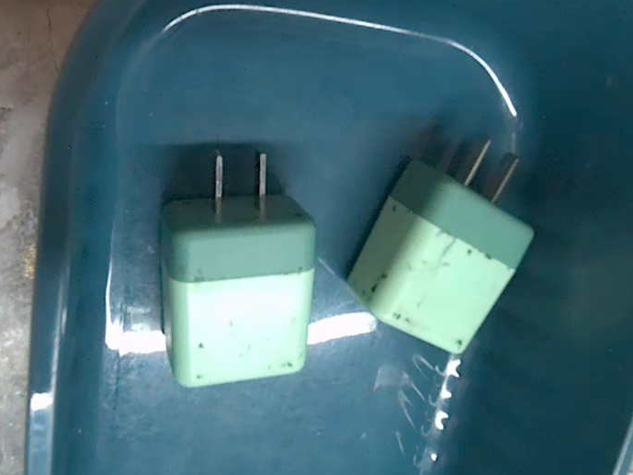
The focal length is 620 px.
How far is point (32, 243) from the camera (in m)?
0.18
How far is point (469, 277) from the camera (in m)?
0.19
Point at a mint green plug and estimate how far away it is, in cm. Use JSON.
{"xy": [443, 252], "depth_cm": 18.1}
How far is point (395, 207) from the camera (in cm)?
19.2
